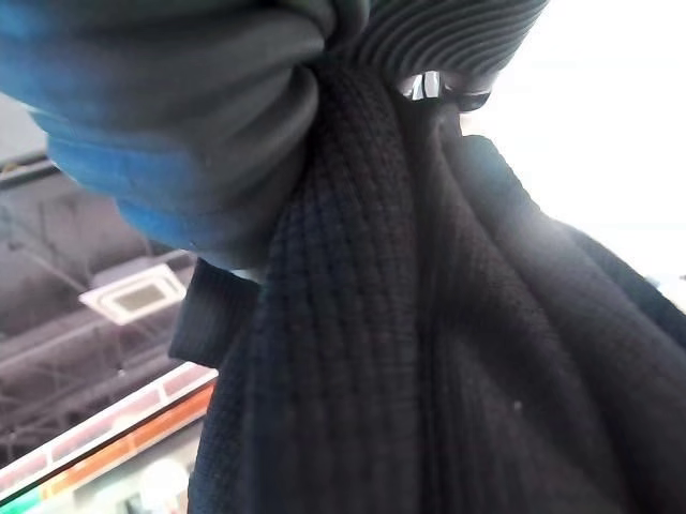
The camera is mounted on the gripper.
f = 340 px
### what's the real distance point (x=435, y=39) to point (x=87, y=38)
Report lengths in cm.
6.9 centimeters

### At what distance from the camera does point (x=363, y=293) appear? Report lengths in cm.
4.9 centimeters

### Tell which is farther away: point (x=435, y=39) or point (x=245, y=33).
point (x=435, y=39)

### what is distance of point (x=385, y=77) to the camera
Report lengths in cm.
7.8 centimeters

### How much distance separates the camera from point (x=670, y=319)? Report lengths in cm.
6.4 centimeters

